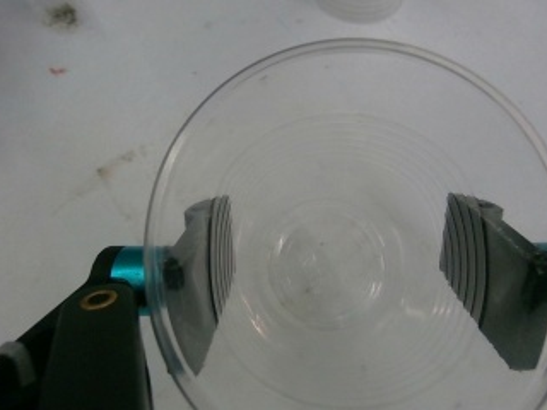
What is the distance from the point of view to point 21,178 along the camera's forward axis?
0.738 ft

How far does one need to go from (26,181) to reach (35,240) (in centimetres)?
3.9

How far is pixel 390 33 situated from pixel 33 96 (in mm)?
247

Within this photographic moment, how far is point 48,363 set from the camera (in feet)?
0.192

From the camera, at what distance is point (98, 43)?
0.885ft

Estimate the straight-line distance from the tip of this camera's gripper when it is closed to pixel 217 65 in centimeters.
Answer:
18.5

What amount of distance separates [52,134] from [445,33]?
274 millimetres

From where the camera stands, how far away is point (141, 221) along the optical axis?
209 mm

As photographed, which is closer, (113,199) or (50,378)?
(50,378)

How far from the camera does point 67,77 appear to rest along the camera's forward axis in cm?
25.7

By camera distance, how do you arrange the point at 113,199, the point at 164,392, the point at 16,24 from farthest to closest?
the point at 16,24 > the point at 113,199 > the point at 164,392

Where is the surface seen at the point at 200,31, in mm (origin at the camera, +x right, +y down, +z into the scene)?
(-52, -125, 271)

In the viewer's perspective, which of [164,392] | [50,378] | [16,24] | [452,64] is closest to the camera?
[50,378]

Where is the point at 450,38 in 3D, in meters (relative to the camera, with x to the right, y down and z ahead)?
(0.127, -0.120, 0.257)

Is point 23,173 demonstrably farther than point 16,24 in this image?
No

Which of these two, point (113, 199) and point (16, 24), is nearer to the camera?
point (113, 199)

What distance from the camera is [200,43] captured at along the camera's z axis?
0.266 metres

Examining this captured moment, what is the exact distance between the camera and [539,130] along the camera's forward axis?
22.1cm

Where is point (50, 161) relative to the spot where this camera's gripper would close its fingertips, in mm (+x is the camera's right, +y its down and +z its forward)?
(-149, -32, 117)

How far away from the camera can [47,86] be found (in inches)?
10.03

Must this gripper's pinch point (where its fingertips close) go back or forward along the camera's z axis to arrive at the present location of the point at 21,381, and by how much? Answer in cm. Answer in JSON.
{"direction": "back", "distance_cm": 4.4}

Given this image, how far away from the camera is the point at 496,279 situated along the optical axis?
6.5 cm

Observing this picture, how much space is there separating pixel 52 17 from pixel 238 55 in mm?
145

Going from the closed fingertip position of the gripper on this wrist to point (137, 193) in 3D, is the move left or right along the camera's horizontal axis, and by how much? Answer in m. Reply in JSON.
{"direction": "left", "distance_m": 0.093}

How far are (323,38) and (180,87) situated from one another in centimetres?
10.7

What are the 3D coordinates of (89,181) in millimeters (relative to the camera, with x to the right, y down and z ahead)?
(-106, -13, 221)

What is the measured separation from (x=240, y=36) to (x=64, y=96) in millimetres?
124
